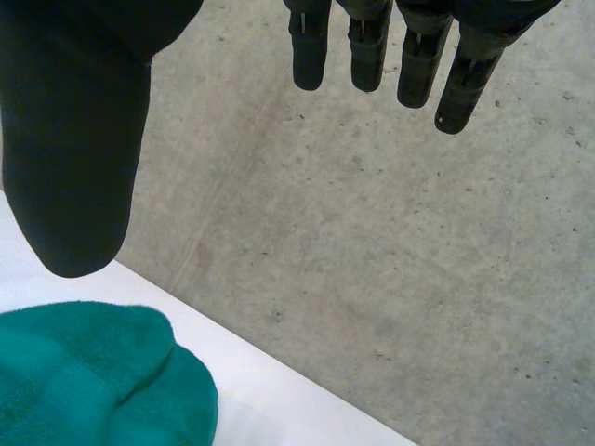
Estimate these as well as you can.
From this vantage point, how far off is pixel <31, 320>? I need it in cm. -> About 35.1 centimeters.
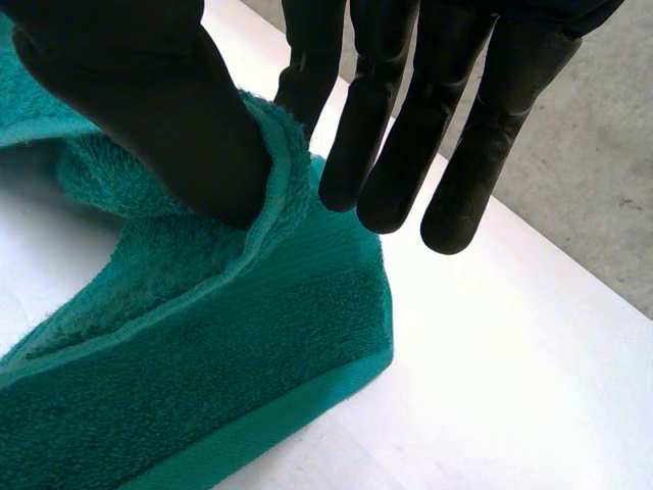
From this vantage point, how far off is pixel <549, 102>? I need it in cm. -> About 56.5 centimeters.
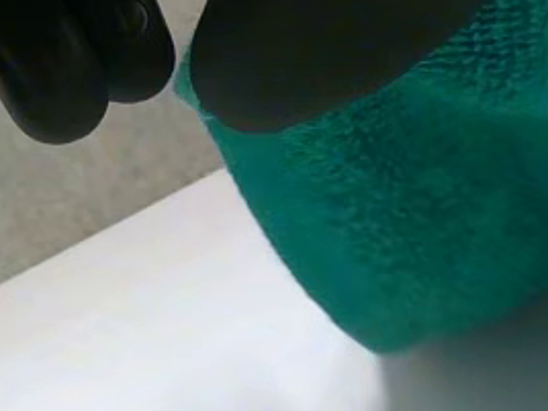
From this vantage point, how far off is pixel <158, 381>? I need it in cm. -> About 38.7 centimeters.
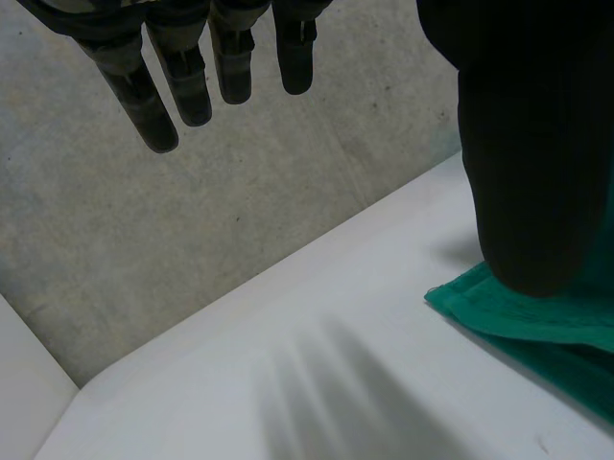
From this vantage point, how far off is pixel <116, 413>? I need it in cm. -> About 42.4 centimeters.
